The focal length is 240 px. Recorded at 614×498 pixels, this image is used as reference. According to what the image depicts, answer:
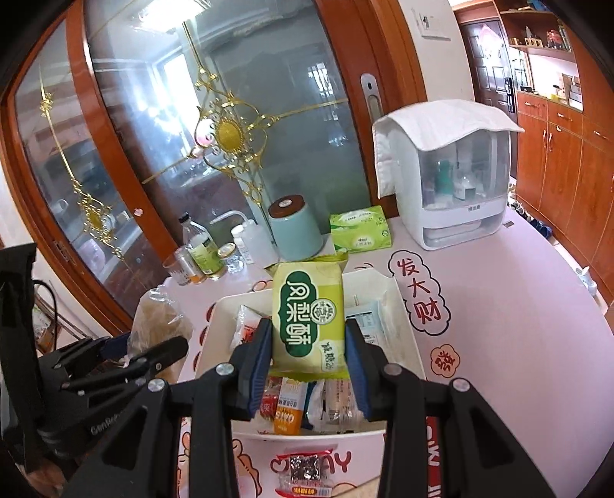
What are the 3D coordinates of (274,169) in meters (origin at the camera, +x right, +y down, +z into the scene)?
(-0.082, -0.230, 0.538)

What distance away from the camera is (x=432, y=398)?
0.061m

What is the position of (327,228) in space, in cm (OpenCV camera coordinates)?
(5.5, -9.7, 64.4)

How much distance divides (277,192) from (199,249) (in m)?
0.246

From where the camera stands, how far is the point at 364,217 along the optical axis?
490mm

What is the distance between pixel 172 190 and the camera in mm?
545

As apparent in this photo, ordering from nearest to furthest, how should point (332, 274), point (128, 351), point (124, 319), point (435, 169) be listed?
point (332, 274), point (128, 351), point (435, 169), point (124, 319)

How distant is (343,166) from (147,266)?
854 mm

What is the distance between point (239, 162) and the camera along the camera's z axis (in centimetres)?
51.4

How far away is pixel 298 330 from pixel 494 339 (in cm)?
35.3

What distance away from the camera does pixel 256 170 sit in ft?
1.748

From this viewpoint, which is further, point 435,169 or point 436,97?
point 436,97

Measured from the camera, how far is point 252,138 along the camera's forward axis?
1.576ft

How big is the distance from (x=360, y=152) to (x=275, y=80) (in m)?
0.268

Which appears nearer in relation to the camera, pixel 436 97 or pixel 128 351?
pixel 128 351

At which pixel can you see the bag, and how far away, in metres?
[157,326], 0.159 metres

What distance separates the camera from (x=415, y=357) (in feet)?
0.773

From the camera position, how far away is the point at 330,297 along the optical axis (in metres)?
0.112

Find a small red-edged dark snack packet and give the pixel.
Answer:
(303, 470)
